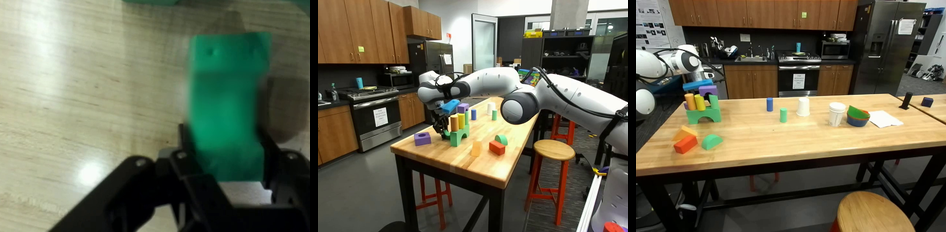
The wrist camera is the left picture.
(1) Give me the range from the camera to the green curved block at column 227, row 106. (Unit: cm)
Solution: 13.3
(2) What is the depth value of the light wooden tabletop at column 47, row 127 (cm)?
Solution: 20.1
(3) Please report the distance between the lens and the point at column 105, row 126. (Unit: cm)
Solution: 19.3
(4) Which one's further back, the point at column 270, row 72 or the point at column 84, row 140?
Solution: point at column 84, row 140
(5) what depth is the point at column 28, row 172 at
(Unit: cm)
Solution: 21.1
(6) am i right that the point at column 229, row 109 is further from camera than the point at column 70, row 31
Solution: No.
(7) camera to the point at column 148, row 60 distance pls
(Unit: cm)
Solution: 17.8
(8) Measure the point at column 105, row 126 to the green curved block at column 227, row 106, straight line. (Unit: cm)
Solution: 9.3
